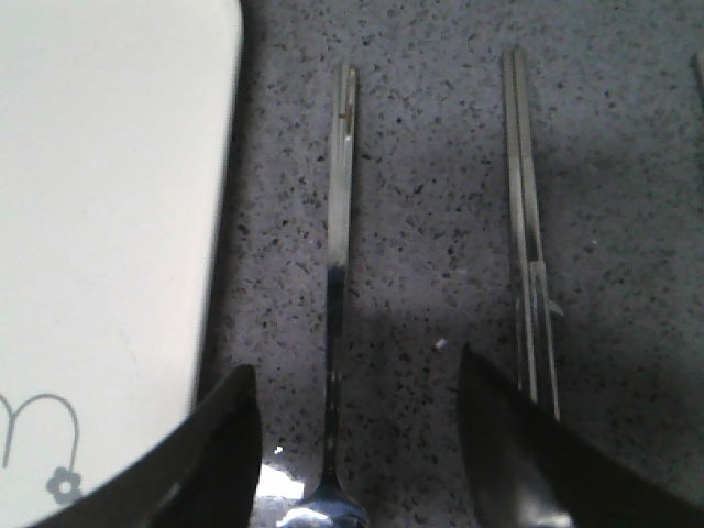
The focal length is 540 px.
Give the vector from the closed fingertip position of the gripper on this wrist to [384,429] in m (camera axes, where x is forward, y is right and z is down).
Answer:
(0.056, 0.008, 0.025)

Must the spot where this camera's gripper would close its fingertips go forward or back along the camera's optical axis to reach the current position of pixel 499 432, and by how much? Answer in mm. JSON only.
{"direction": "back", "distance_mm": 31}

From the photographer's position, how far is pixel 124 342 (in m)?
0.180

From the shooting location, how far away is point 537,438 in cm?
8.0

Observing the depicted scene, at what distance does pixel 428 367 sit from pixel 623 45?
130mm

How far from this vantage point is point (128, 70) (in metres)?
0.196

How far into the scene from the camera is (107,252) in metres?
0.186

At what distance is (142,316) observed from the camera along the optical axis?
181mm

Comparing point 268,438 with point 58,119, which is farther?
point 58,119

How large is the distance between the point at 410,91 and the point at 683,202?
3.84 inches

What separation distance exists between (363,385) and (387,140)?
0.274ft

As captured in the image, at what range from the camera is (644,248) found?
6.99 inches

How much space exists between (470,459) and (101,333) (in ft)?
0.431

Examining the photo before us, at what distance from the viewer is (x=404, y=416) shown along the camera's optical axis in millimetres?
173

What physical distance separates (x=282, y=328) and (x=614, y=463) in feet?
0.396

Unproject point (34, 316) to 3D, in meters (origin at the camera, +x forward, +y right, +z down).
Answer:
(0.184, -0.105, 0.022)

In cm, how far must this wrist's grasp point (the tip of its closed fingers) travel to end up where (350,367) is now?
6.0

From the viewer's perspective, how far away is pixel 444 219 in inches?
7.20

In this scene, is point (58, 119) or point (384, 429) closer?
point (384, 429)

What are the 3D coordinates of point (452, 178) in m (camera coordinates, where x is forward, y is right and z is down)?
(0.185, 0.036, -0.025)

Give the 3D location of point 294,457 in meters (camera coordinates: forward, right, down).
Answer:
(0.172, -0.017, 0.065)

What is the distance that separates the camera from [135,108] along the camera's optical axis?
193mm

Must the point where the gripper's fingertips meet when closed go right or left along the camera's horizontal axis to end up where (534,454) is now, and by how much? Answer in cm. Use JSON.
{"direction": "right", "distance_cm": 2.3}

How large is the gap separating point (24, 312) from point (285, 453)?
0.100m

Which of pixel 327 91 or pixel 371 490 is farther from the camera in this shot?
pixel 327 91
